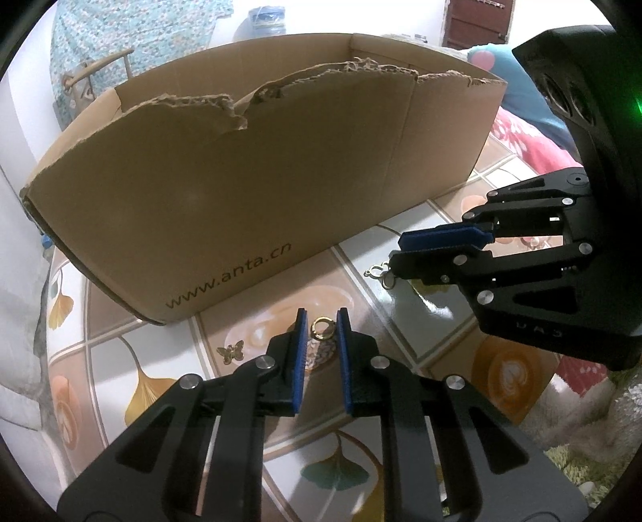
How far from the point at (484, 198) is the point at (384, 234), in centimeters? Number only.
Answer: 12.6
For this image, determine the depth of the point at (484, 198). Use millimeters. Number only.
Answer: 199
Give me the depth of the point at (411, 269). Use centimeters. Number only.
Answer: 13.0
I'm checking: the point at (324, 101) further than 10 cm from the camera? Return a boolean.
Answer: False
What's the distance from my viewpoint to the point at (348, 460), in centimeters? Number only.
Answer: 8.7
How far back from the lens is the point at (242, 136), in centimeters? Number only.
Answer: 6.9
